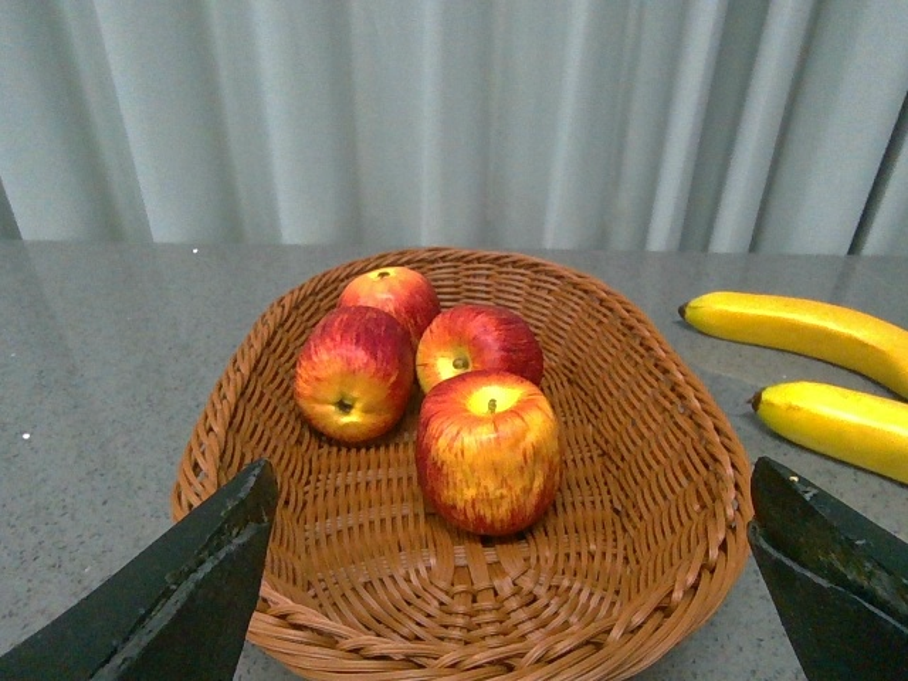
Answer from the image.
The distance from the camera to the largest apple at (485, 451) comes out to 9.4 in.
